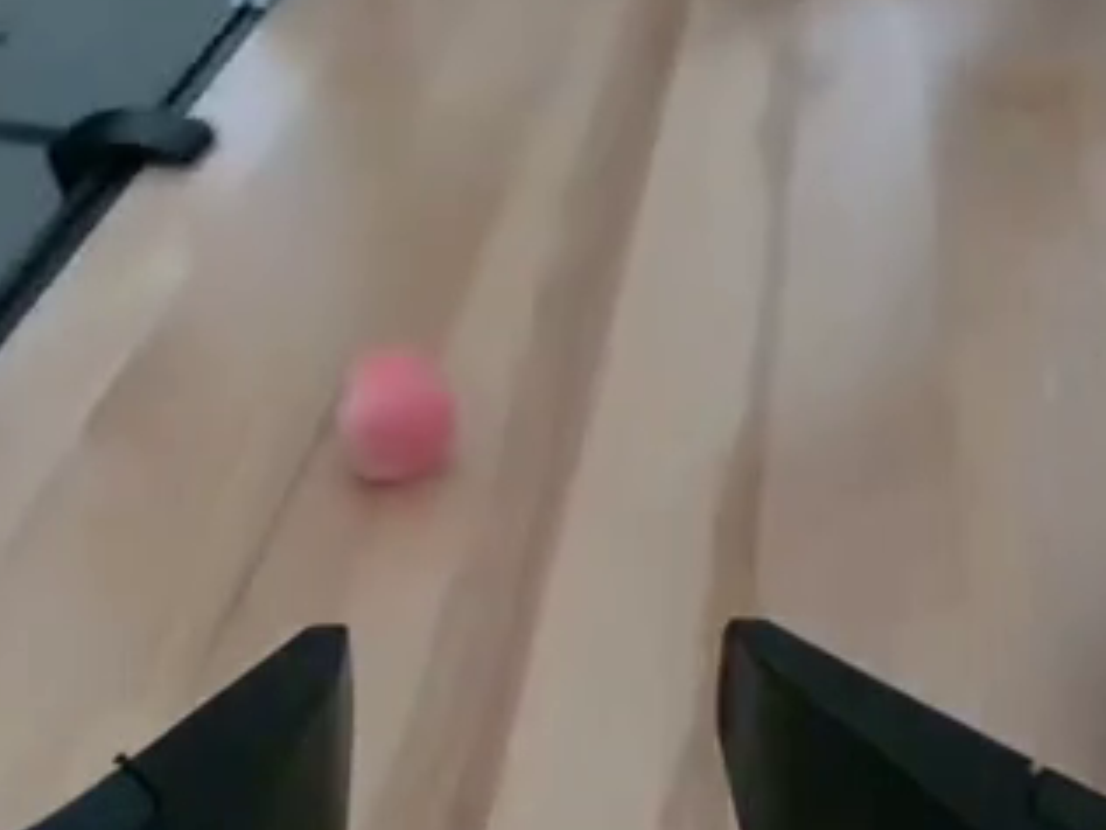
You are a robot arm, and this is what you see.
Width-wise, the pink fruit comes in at 3.1 centimetres.
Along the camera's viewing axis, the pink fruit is 28.9 centimetres out.
